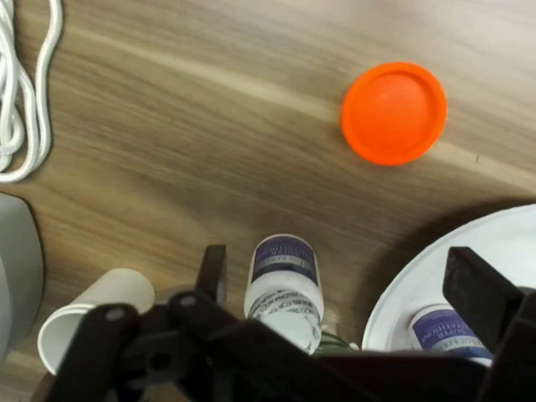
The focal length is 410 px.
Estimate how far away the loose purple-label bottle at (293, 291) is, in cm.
23.4
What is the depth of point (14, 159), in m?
0.278
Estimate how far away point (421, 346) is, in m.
0.275
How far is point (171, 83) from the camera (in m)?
0.258
